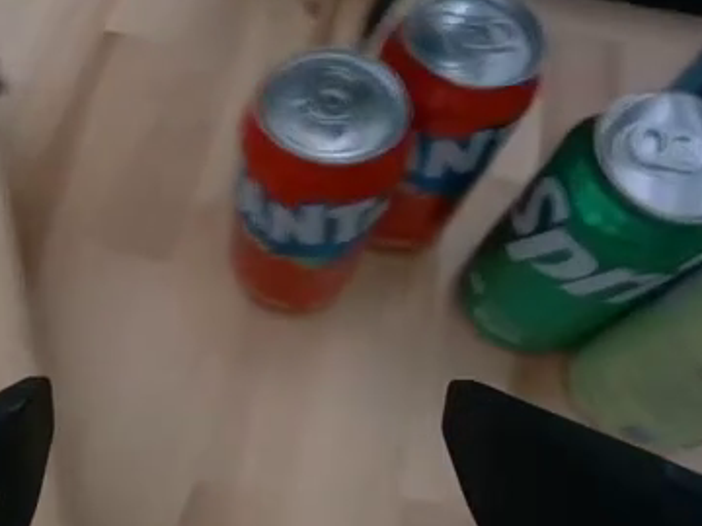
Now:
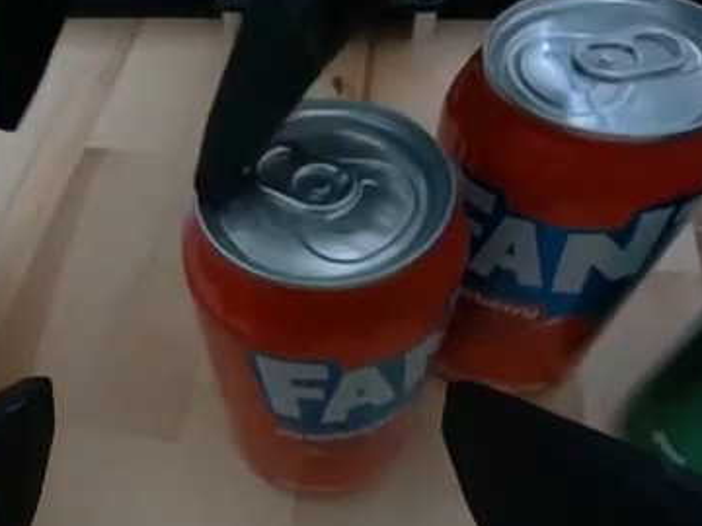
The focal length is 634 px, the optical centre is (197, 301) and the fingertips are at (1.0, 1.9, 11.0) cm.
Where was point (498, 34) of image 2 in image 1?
[416, 9]
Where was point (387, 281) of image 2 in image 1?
[359, 167]
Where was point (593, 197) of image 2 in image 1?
[452, 119]
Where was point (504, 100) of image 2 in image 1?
[412, 53]
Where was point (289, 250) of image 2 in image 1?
[308, 138]
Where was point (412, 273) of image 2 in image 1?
[374, 164]
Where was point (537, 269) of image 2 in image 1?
[416, 160]
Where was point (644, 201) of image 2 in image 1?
[479, 125]
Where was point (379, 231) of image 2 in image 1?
[359, 135]
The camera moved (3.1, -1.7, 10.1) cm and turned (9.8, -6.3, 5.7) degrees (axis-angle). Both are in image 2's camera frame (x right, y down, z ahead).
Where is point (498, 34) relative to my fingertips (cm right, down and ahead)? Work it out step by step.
Match in image 1: (416, 9)
Lens distortion: small
Corrected for the turn = (416, 9) rotated by (-9.8, 6.3, -5.7) degrees = (455, 100)
Shift in y = 100 − 34 = 66 px
Pixels from centre = 100 − 301 = -201 px
Depth = (focal length × move down − pixels from centre × move ahead) ÷ shift = (634 × (-1.7) − (-201) × 10.1) ÷ 66 = (-1077.8 − (-2030.1)) ÷ 66 = 952.3 ÷ 66 = 14.4 cm
Right of the camera = (x − centre x) × depth ÷ focal length = (498 − 197) × 14.4 ÷ 634 = 6.8 cm
Down from the camera = (y − centre y) × depth ÷ focal length = (34 − 301) × 14.4 ÷ 634 = -6.1 cm
From the fingertips = (right, down, depth) − fingertips = (6.8, -6.1, 14.4) − (1.0, 1.9, 11.0) = (5.8, -8.0, 3.4) cm
Between the fingers? no
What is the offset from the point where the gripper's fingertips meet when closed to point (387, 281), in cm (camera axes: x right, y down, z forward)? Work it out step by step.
Match in image 1: (359, 167)
Lens distortion: too large to triangulate
Depth by eye ≈ 12.3 cm
Right of the camera = (x − centre x) × depth ÷ focal length = (387 − 197) × 12.3 ÷ 634 = 3.7 cm
Down from the camera = (y − centre y) × depth ÷ focal length = (281 − 301) × 12.3 ÷ 634 = -0.4 cm
From the fingertips = (right, down, depth) − fingertips = (3.7, -0.4, 12.3) − (1.0, 1.9, 11.0) = (2.7, -2.3, 1.3) cm
Between the fingers? no
